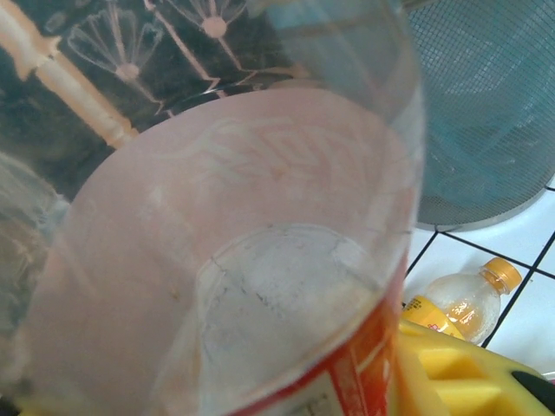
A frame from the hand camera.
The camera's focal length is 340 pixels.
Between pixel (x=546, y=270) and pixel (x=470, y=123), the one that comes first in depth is pixel (x=470, y=123).
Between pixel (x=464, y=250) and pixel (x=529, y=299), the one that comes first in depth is pixel (x=529, y=299).
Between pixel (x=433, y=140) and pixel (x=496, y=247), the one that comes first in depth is pixel (x=433, y=140).
